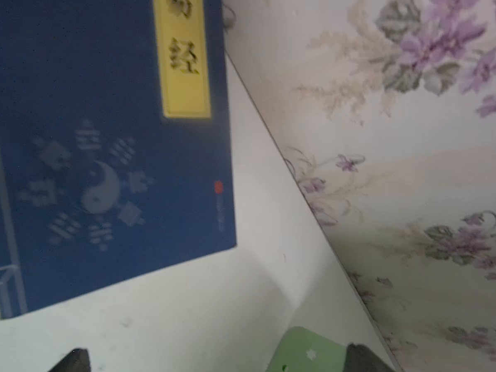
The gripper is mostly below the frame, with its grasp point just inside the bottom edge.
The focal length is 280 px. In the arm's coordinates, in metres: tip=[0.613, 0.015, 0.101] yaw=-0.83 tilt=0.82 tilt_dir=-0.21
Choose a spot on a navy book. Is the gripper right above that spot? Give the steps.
Navy book: at (88, 40)
Spot straight below the gripper: (118, 291)
Gap right in the image ≈ -0.019 m
Gap up in the image ≈ 0.122 m
Image right, in the arm's axes = (cos(yaw), sin(yaw)) = (cos(-0.83), sin(-0.83)) = (0.675, -0.738)
Image up, in the arm's axes = (-sin(yaw), cos(yaw)) = (0.738, 0.675)
Move = gap right * image right + gap up * image up = -0.019 * (0.675, -0.738) + 0.122 * (0.738, 0.675) = (0.077, 0.096) m
Target = tip + move = (0.613, 0.015) + (0.077, 0.096) = (0.690, 0.111) m
Distance to move = sqrt(0.077^2 + 0.096^2) = 0.123 m
Lined up (within 0.02 m)? 0.123 >= 0.02, so no
